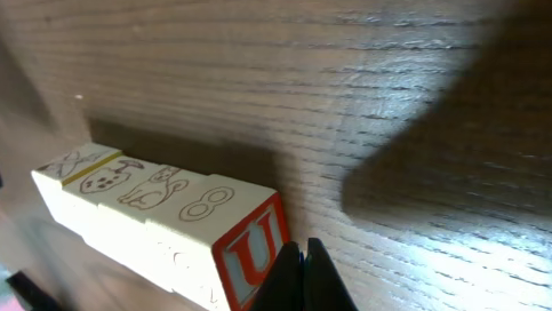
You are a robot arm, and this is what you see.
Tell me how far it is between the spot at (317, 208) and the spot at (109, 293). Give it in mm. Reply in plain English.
The distance from the spot at (317, 208) to the spot at (109, 293) is 270 mm.
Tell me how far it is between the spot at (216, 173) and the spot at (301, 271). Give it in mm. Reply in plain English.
The distance from the spot at (216, 173) to the spot at (301, 271) is 64 mm.
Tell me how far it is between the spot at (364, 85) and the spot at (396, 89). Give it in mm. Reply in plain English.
The distance from the spot at (364, 85) to the spot at (396, 89) is 7 mm.
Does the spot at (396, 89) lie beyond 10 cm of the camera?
No.
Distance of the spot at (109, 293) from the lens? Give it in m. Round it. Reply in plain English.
The spot at (109, 293) is at a depth of 0.31 m.
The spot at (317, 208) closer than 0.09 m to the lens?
No.
